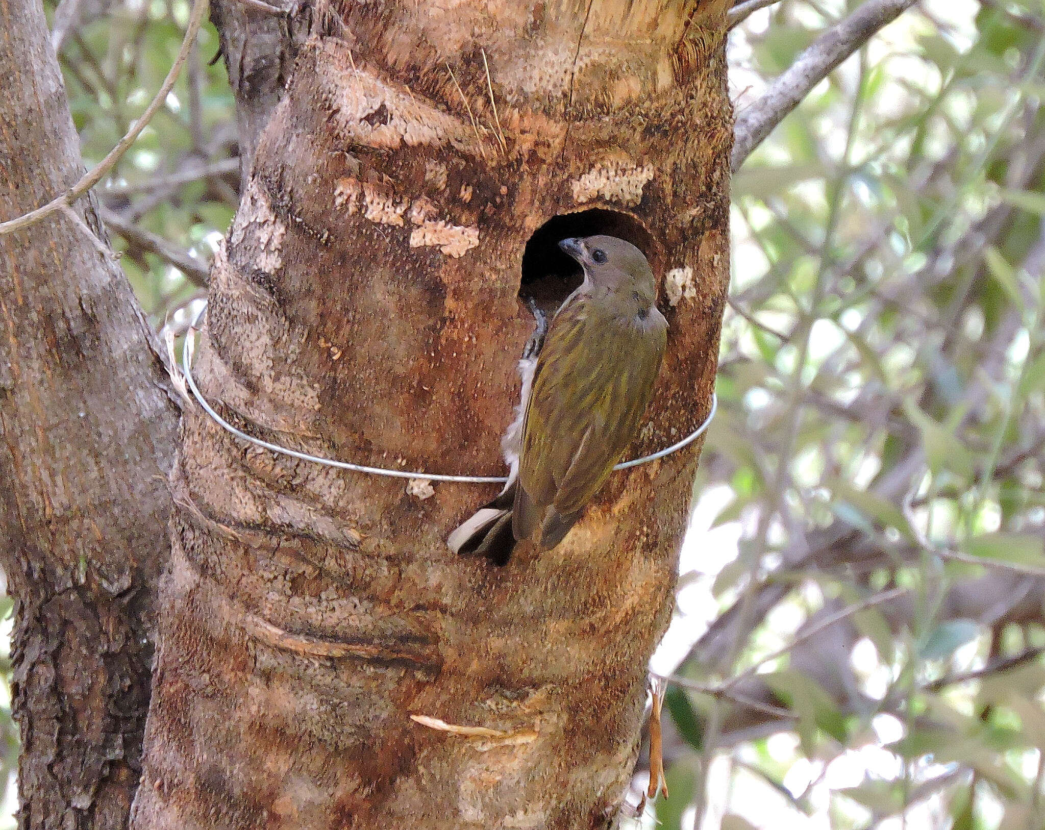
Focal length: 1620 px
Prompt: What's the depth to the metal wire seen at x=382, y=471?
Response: around 56.1 centimetres

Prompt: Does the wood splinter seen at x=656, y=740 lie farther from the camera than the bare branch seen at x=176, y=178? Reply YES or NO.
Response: NO

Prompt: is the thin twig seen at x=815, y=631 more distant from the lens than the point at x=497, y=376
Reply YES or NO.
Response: YES

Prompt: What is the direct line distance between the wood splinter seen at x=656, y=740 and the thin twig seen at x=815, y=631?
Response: around 13.6 centimetres

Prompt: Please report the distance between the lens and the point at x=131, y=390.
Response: around 65.2 centimetres

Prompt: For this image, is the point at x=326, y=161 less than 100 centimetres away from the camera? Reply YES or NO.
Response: YES

